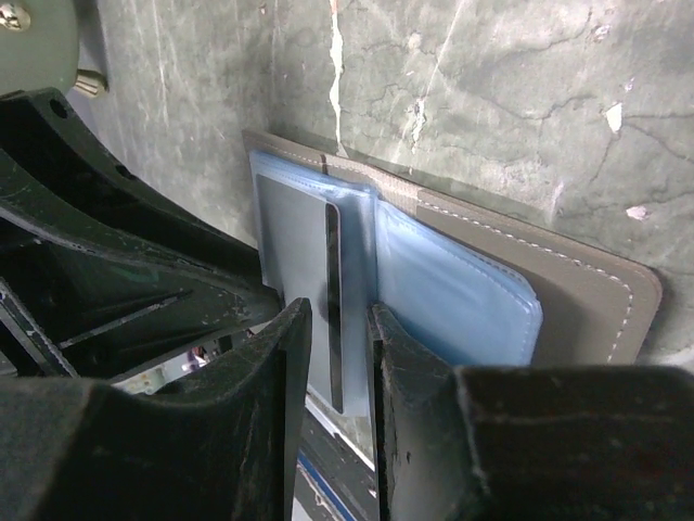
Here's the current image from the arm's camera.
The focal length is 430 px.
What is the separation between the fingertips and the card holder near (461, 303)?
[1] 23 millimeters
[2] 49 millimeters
2
